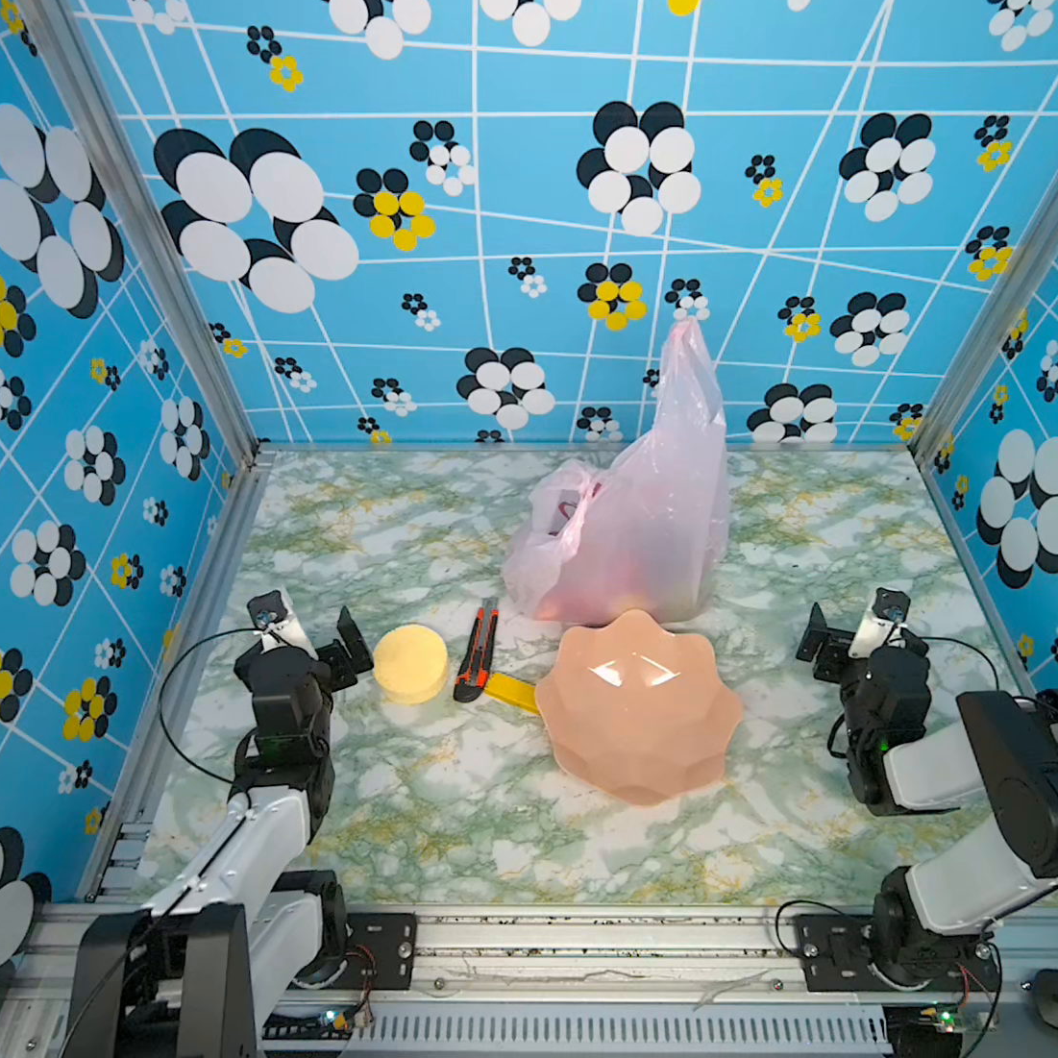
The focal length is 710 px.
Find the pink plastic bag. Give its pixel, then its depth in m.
(636, 532), 0.901 m
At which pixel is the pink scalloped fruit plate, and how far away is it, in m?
(634, 708), 0.927 m
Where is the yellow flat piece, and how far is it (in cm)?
(506, 689), 93.8 cm
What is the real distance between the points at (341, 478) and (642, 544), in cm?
55.4
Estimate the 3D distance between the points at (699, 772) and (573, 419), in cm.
62.8
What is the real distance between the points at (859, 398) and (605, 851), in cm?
83.0
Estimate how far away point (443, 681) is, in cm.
94.4
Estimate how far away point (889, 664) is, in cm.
72.9
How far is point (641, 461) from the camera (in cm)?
87.0
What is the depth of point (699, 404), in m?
0.83
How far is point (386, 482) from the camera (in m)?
1.18
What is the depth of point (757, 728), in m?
0.91
